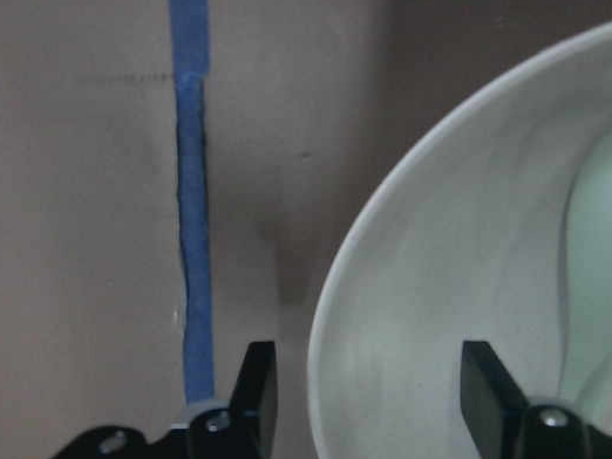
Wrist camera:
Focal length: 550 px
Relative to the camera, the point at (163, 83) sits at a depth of 0.152 m.
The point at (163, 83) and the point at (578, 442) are 0.130 m apart.
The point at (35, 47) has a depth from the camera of 0.150 m.
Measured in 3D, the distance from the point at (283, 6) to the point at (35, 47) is 0.067 m.
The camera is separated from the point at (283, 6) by 0.143 m.
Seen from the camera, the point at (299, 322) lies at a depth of 0.178 m.
